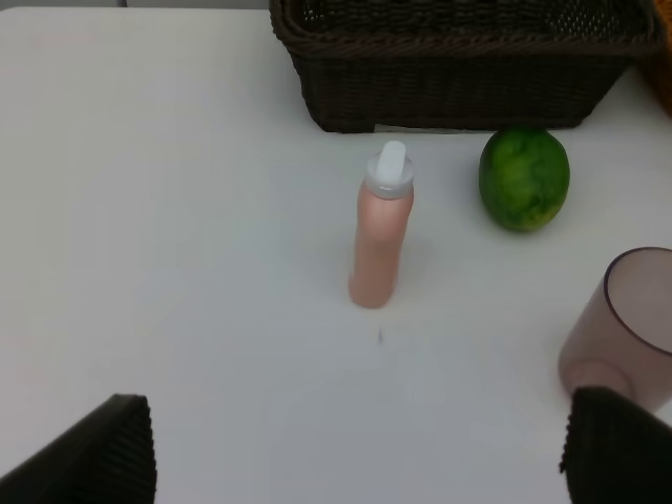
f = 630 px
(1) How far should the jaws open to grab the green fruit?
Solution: 6.2 cm
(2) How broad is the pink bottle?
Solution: 2.9 cm
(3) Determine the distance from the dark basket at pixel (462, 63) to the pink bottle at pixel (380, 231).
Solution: 17.7 cm
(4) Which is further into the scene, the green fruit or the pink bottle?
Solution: The green fruit
